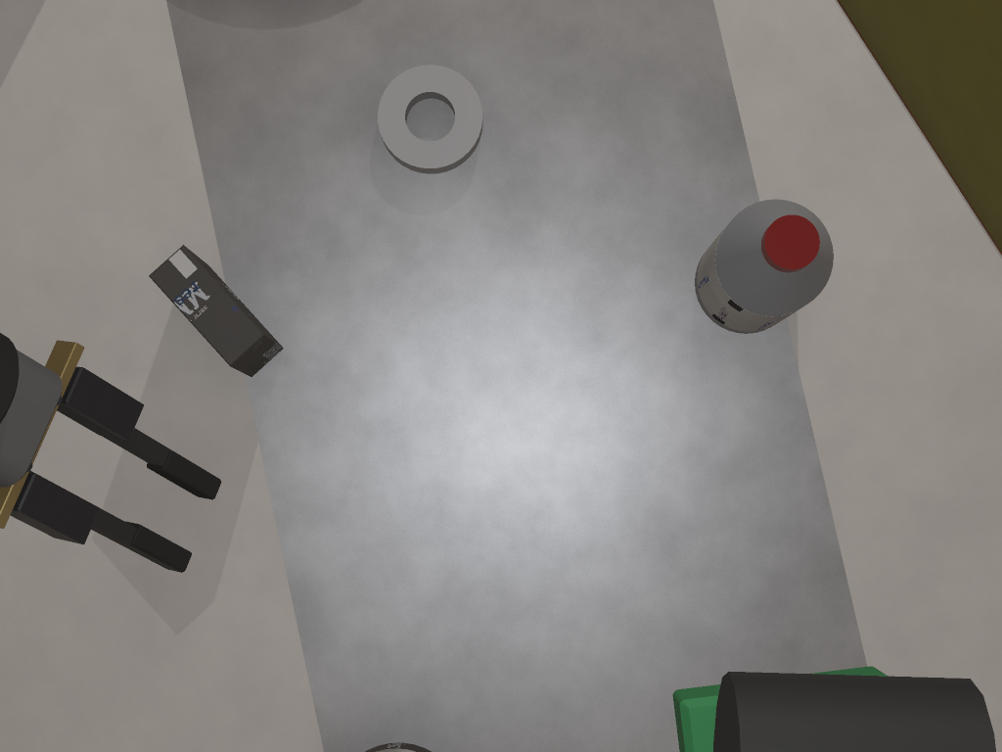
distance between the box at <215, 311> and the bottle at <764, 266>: 32 cm
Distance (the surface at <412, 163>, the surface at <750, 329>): 24 cm
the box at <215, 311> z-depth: 105 cm
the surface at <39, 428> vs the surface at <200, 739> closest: the surface at <39, 428>
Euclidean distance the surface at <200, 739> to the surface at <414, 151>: 40 cm
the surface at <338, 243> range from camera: 114 cm
